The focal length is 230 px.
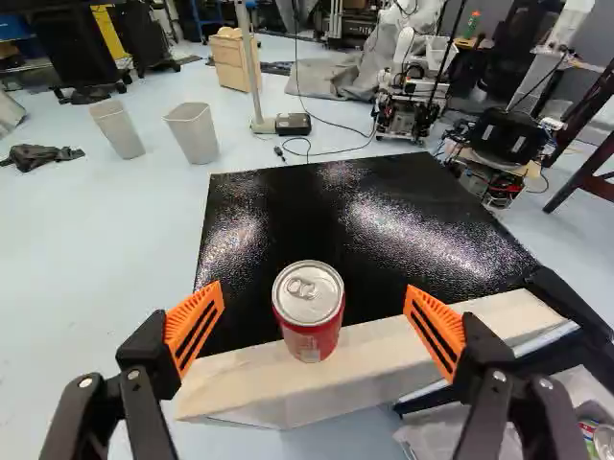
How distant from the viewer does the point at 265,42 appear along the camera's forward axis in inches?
202.37

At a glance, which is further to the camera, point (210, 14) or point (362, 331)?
point (210, 14)

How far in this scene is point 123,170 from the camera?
1854 mm

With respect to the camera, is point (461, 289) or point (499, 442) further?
point (461, 289)

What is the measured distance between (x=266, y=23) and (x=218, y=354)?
812.9 centimetres

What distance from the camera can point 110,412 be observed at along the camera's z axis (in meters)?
0.102

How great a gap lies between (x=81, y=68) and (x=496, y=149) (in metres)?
4.506

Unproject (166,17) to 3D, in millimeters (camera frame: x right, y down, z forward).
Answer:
(-3314, -4927, 4916)

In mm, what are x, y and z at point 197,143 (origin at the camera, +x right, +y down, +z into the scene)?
(-926, -753, 1782)

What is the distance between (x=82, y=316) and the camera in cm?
105.0

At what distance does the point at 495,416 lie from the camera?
0.086 metres

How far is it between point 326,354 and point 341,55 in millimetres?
5199

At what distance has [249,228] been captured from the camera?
1.187 feet

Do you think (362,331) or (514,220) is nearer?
(362,331)

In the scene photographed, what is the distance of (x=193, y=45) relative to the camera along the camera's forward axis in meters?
5.024

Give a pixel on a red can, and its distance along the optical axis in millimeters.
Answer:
[311, 322], 162 millimeters

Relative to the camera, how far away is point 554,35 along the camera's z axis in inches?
41.55

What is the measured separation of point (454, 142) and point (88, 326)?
85.82 inches
